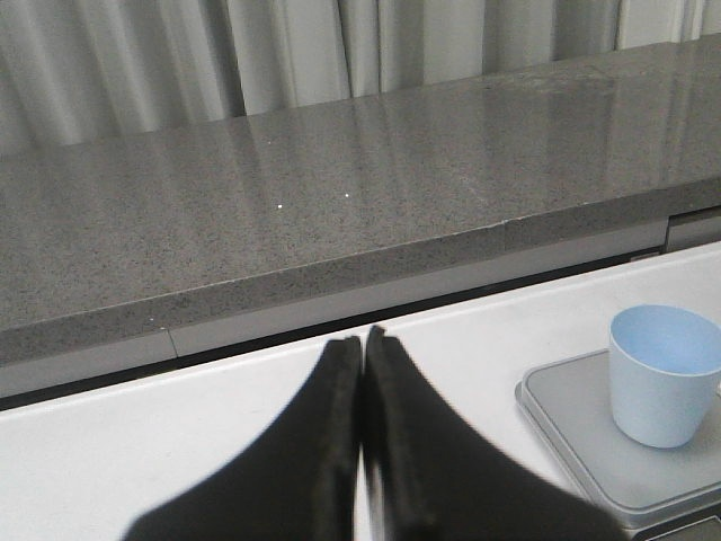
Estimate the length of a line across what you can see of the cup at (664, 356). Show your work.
Physical span ≈ 10.0 cm
Edge pixels: (664, 306), (664, 448)
Span in the image = 448 - 306 = 142 px
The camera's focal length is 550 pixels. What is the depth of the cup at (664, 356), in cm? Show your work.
Depth = focal length * physical span / span in the image = 550 * 10.0 / 142 = 38.7 cm
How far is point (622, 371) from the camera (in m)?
0.382
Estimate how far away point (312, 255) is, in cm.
58.3
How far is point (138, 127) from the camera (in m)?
1.099
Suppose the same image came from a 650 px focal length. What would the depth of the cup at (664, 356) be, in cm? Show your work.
Depth = focal length * physical span / span in the image = 650 * 10.0 / 142 = 45.8 cm
